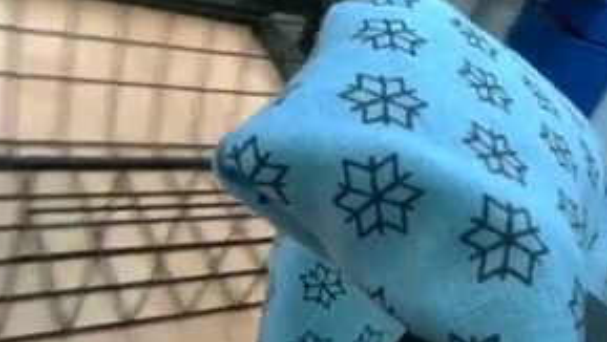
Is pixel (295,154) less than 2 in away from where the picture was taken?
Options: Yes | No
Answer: No
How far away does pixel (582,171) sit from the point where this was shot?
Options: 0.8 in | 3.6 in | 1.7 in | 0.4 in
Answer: 3.6 in
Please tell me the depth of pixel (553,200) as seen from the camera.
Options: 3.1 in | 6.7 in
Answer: 3.1 in
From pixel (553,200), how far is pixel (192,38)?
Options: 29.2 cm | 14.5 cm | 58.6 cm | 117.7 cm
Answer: 58.6 cm
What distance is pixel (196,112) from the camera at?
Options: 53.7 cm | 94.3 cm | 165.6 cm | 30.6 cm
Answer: 53.7 cm
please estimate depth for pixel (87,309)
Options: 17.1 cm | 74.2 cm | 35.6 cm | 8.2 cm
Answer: 35.6 cm
